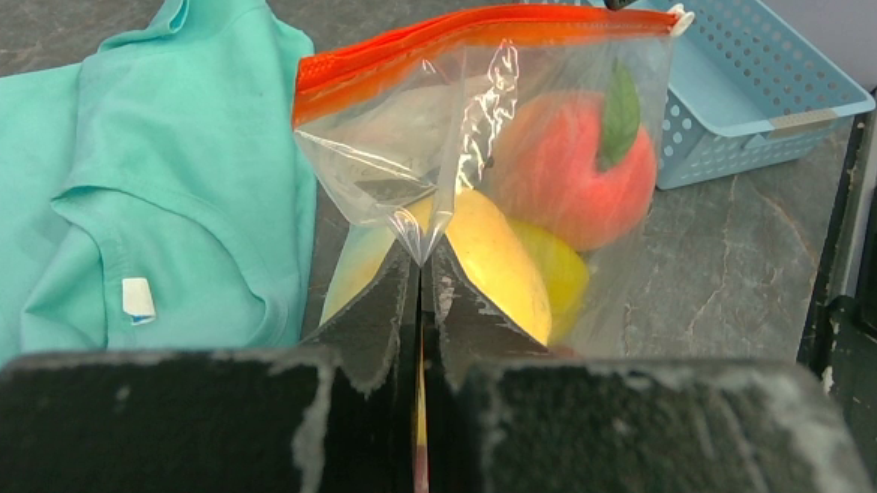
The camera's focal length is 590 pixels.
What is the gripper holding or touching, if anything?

The gripper is pinching the clear plastic of a zip bag with fruit inside.

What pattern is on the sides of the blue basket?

The sides of the blue basket have a pattern of small holes.

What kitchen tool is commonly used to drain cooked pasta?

A colander

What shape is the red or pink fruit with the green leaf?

Roughly round

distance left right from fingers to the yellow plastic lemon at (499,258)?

right 26 mm

